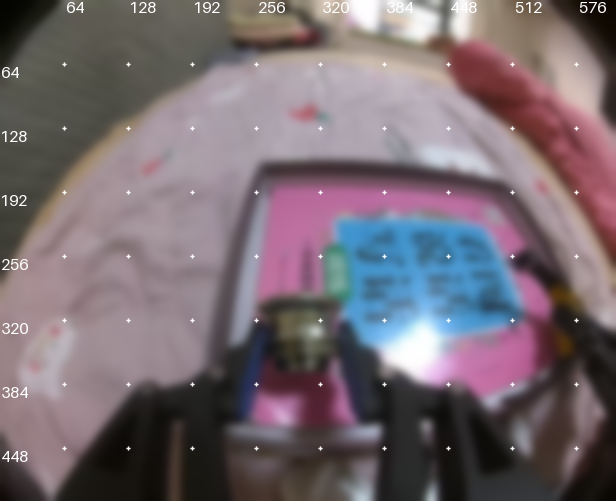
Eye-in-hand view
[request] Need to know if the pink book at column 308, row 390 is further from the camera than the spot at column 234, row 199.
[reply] No
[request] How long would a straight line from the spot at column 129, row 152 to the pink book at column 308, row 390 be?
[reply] Roughly 17.2 inches in a straight line.
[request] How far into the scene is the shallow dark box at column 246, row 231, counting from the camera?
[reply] Depth: 7.0 inches.
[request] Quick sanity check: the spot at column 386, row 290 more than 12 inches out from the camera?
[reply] No
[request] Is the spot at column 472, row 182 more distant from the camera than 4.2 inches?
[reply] Yes
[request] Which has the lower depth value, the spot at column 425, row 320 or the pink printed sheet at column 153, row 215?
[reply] That's the spot at column 425, row 320.
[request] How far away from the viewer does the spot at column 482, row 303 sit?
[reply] 6.0 inches or so.
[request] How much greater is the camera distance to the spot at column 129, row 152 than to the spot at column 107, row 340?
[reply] 6.8 inches farther.
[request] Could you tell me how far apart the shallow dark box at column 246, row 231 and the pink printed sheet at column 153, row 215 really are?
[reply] That's roughly 4.7 inches.
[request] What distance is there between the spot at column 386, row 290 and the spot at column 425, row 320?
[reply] Close to 1.4 inches.
